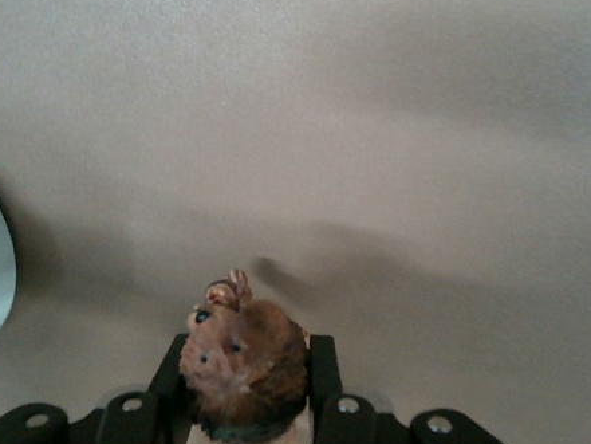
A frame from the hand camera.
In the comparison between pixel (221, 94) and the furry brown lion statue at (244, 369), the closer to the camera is the furry brown lion statue at (244, 369).
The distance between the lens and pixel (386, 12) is 6.3 inches.
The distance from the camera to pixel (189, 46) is 6.9 inches.
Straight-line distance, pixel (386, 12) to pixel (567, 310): 4.7 inches.
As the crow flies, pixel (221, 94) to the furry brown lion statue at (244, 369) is 3.7 inches.
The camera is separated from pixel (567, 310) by 7.2 inches.
